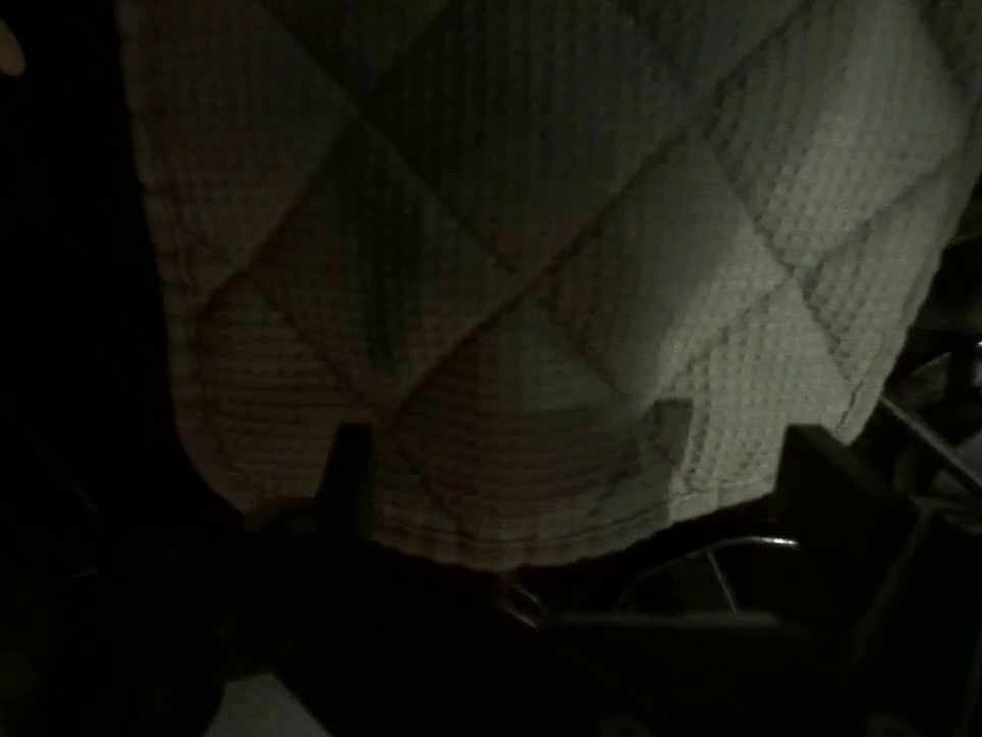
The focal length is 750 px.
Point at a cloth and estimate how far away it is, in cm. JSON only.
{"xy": [553, 226], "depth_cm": 15.3}
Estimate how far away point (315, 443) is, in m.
0.185
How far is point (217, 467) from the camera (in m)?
0.193
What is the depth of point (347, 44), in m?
0.152
